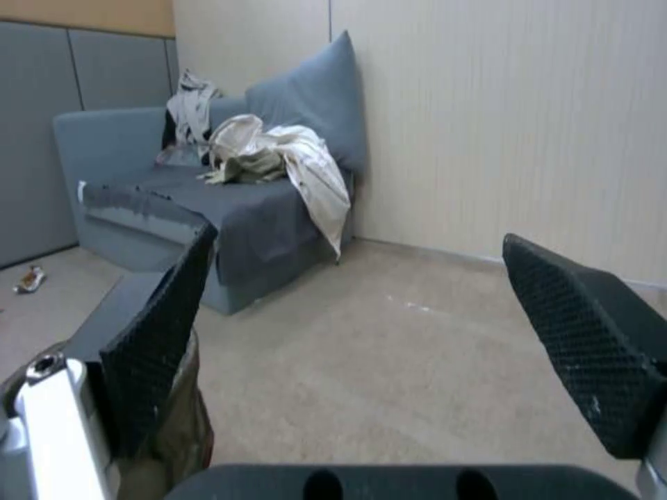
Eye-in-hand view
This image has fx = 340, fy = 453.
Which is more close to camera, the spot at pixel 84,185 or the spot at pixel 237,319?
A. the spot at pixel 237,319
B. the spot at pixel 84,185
A. the spot at pixel 237,319
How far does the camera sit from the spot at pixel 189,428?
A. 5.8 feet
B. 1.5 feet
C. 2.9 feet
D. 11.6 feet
B. 1.5 feet
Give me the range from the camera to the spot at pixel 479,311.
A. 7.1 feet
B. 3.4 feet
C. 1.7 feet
B. 3.4 feet
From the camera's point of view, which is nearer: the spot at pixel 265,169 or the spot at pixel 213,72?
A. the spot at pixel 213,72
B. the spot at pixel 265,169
B. the spot at pixel 265,169
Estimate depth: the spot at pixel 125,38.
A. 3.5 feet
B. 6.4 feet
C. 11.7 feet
B. 6.4 feet
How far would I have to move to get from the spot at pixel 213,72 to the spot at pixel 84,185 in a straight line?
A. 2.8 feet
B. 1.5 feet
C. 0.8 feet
A. 2.8 feet
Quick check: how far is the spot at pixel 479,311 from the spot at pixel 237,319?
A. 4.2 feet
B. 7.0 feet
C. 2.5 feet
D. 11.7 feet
C. 2.5 feet
